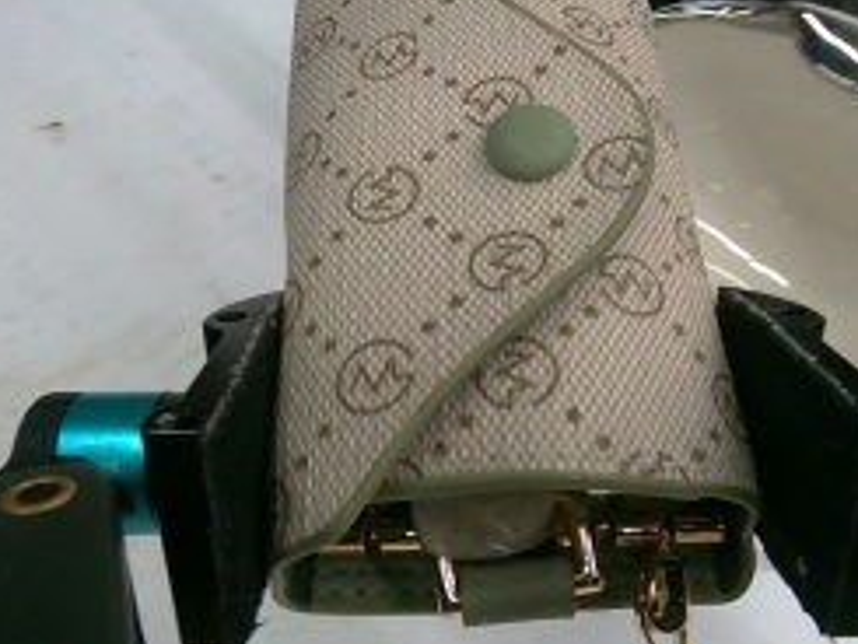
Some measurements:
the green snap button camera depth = 0.10 metres
